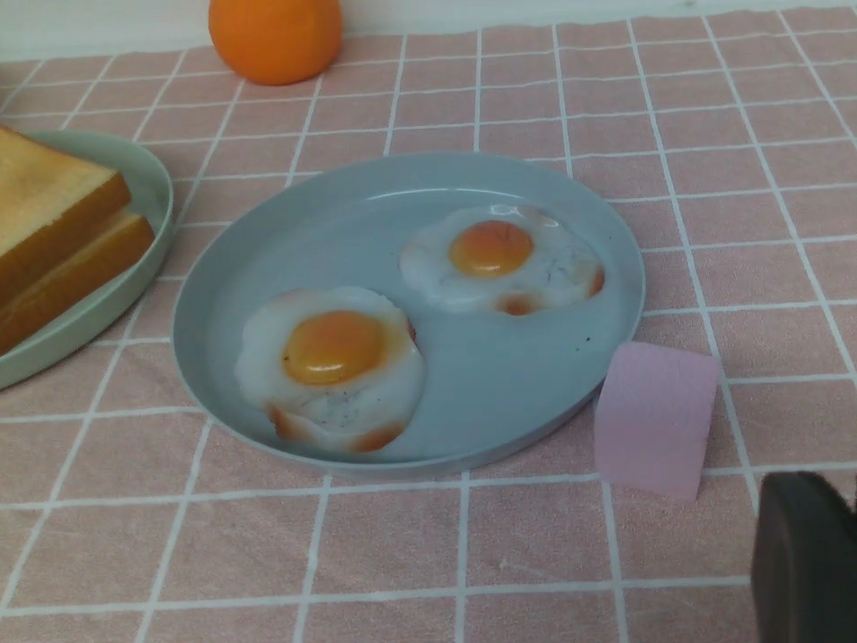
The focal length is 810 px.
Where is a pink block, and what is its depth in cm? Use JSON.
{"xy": [655, 414], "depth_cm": 24.9}
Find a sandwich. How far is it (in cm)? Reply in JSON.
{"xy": [4, 233], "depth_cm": 32.1}
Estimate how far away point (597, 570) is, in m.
0.25
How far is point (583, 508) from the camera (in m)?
0.26
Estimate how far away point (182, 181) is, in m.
0.42
